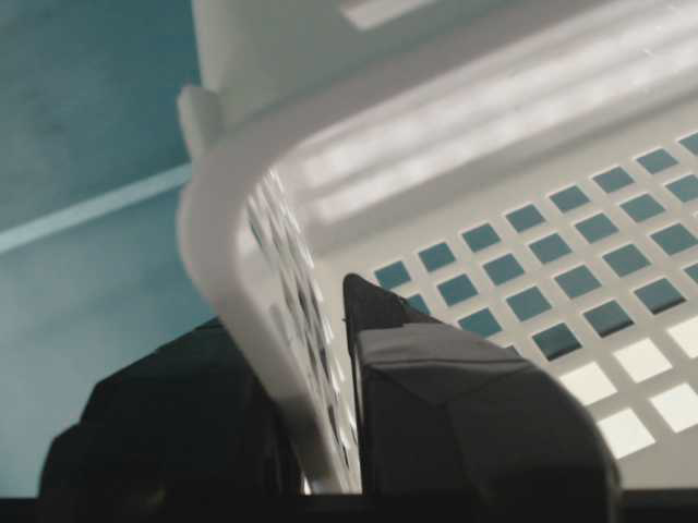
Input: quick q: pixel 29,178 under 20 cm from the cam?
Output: No
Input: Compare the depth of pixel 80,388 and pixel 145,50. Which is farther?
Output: Pixel 80,388
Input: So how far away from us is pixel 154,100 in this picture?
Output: 47.9 cm
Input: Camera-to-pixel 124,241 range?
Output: 51.5 cm
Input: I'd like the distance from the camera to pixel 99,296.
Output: 52.8 cm
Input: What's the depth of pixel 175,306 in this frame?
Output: 54.5 cm
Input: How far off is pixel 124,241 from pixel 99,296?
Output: 5.0 cm
